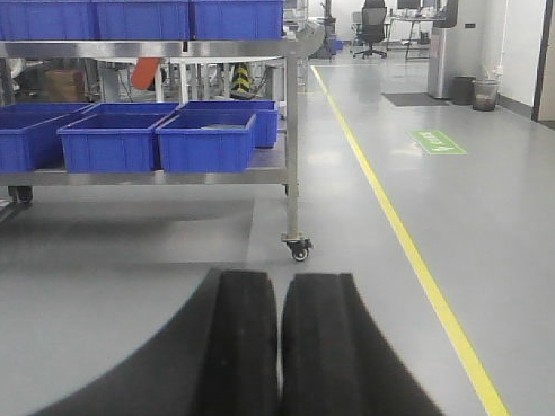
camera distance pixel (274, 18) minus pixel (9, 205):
-81cm
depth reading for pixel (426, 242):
236cm
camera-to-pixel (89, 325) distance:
180cm
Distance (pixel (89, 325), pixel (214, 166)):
68cm
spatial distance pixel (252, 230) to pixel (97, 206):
86cm
